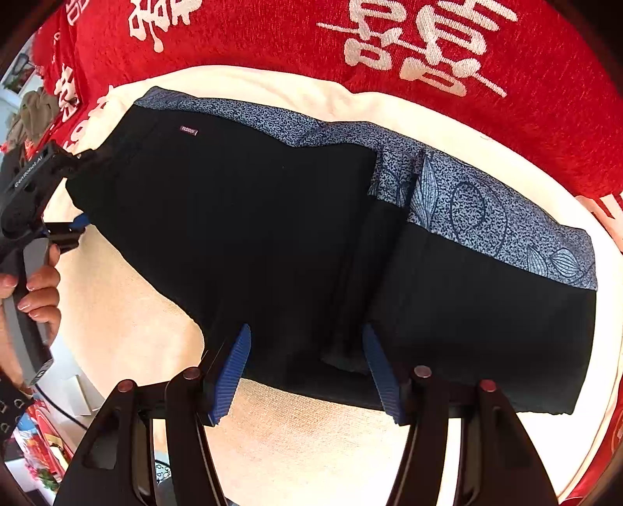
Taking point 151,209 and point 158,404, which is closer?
point 158,404

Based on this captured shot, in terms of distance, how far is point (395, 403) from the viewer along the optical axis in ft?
0.22

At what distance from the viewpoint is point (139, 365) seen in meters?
0.18

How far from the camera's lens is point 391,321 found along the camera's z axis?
120mm

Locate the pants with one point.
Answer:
[234, 234]

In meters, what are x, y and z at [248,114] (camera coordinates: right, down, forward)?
(-0.055, -0.144, 0.191)

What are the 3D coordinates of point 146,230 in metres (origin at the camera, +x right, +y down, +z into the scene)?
(-0.147, -0.032, 0.183)

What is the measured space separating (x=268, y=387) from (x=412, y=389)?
109 millimetres

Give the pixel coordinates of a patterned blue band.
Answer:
(487, 206)

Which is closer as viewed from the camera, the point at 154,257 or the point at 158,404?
the point at 158,404

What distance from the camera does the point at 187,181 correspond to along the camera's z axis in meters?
0.18

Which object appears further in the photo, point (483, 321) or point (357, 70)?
point (357, 70)

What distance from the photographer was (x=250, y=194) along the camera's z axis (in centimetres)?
17.1

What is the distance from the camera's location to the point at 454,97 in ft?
0.46

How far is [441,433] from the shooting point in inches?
1.78

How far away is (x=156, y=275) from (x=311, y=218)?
5.58 inches

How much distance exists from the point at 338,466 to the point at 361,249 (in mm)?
154

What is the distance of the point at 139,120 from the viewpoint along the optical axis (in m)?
0.22

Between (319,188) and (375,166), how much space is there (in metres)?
0.04
